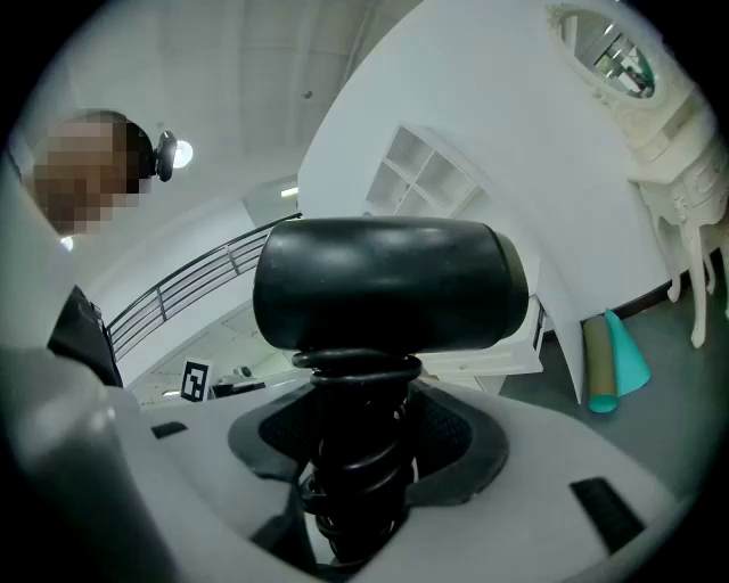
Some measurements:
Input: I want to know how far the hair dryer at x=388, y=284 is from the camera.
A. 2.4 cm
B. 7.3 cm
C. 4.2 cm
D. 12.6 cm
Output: B. 7.3 cm
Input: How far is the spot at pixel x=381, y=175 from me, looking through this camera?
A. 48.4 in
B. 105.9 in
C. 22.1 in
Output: A. 48.4 in
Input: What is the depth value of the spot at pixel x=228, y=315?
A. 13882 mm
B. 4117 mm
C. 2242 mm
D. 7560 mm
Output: C. 2242 mm
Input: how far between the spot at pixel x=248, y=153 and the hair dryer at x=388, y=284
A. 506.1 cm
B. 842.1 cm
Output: A. 506.1 cm
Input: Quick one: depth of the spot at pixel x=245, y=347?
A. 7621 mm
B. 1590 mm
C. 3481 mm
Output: C. 3481 mm
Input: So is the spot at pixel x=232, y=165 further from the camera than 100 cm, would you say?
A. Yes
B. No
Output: A. Yes
